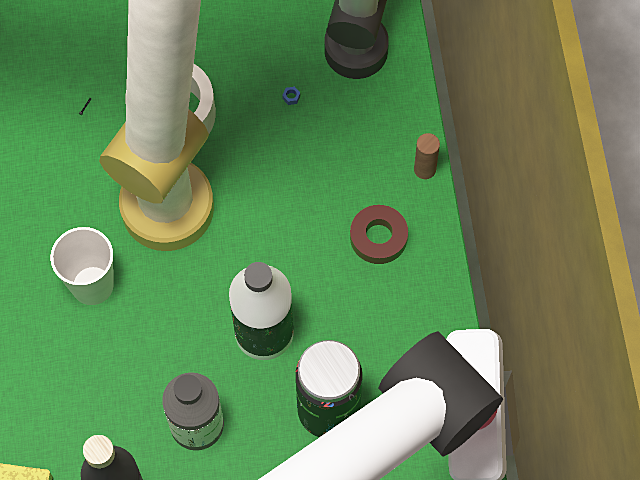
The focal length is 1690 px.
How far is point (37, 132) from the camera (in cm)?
208.2
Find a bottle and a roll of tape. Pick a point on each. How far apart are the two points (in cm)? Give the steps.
Bottle: pixel (262, 311), depth ≈ 183.8 cm
Roll of tape: pixel (375, 249), depth ≈ 200.0 cm
Gap in the image plane ≈ 14.5 cm
Depth gap = 200.0 - 183.8 = 16.2 cm
Total distance = √(gap in the image plane² + depth gap²) = √(14.5² + 16.2²) = 21.7 cm
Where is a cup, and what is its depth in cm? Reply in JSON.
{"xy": [84, 264], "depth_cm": 199.9}
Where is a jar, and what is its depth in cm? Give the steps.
Location: (327, 386)
Edges: (296, 390), (361, 386)
Size in the image = √((361 - 296)² + (390 - 386)²) = 65 px
Real size ≈ 7.0 cm
Distance from the camera = focal length · real size / size in the image = 1690 · 7.0 / 65 = 182.0 cm
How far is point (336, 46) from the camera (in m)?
2.086
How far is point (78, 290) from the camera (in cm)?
192.9
